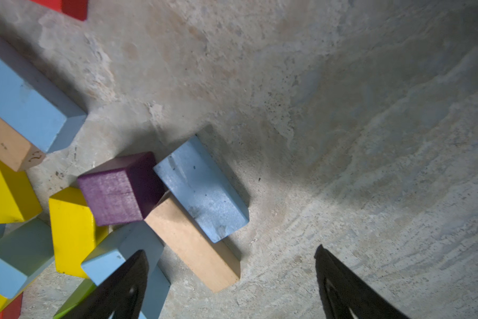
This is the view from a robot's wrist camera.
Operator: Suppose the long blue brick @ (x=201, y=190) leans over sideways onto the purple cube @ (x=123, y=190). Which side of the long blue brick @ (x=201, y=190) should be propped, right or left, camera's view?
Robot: left
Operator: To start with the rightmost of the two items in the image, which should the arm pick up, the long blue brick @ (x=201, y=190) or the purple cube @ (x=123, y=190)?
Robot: the long blue brick
